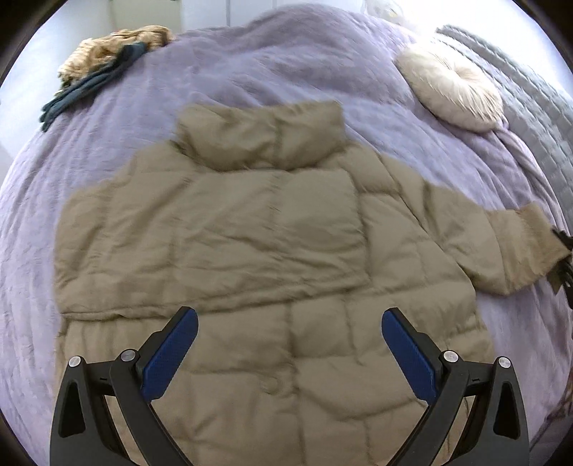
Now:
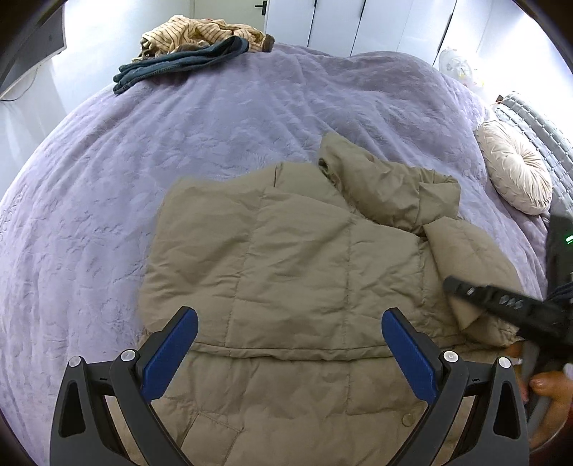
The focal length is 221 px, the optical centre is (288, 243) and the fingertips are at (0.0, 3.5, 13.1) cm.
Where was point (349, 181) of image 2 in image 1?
[195, 142]
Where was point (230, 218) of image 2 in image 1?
[92, 212]
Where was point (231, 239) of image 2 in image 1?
[92, 229]
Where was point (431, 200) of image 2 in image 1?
[295, 130]
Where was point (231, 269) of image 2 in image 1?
[94, 251]
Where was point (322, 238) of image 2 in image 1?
[151, 206]
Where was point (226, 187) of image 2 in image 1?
[92, 189]
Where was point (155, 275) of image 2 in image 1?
[57, 270]
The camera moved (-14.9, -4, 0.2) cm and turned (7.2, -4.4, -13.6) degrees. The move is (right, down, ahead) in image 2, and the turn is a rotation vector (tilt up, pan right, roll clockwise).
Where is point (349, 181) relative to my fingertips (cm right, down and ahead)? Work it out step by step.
In image 1: (195, 142)
Lens distortion: too large to triangulate
Depth by eye: about 26.3 cm
Right of the camera: about 7.7 cm
Down from the camera: about -7.8 cm
From the fingertips = (right, down, depth) - fingertips = (7.7, -7.8, 26.3) - (0.0, 3.5, 13.1) = (7.7, -11.3, 13.2) cm
Between the fingers? no
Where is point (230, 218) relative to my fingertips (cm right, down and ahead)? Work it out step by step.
In image 1: (92, 212)
Lens distortion: too large to triangulate
Depth by eye: about 20.1 cm
Right of the camera = (x - centre x) * depth / focal length = (230 - 288) * 20.1 / 221 = -5.3 cm
Down from the camera = (y - centre y) * depth / focal length = (218 - 243) * 20.1 / 221 = -2.3 cm
From the fingertips = (right, down, depth) - fingertips = (-5.3, -2.3, 20.1) - (0.0, 3.5, 13.1) = (-5.3, -5.8, 7.0) cm
Between the fingers? no
